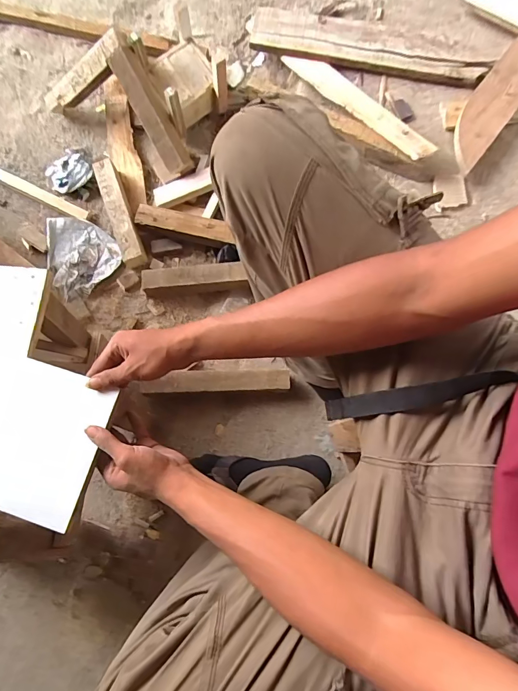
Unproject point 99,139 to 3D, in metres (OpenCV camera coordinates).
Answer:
(-0.383, -0.473, 0.916)

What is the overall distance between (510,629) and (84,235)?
92.4cm

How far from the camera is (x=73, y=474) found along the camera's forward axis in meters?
0.423

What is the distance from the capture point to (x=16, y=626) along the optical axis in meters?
0.579

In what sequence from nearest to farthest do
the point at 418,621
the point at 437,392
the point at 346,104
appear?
the point at 418,621, the point at 437,392, the point at 346,104

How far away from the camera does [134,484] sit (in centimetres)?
41.0

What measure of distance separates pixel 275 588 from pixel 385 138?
0.885m

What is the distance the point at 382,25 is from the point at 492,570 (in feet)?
3.766

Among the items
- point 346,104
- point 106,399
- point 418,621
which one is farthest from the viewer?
point 346,104

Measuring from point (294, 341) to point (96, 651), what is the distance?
2.063 ft

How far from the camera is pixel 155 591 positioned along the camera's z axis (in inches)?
24.93

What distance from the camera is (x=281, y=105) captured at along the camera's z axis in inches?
15.84

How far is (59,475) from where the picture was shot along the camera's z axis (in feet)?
1.380

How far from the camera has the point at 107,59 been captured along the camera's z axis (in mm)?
804

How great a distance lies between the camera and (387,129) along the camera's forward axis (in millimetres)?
899

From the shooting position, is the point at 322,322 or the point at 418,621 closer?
the point at 418,621

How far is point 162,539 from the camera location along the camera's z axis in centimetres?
66.7

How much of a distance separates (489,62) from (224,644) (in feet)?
4.084

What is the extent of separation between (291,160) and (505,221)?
0.188m

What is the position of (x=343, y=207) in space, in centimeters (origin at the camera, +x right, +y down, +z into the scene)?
(7.6, -12.7, 39.4)

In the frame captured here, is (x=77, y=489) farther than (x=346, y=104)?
No

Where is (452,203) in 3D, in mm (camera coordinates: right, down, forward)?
(403, -291, 904)
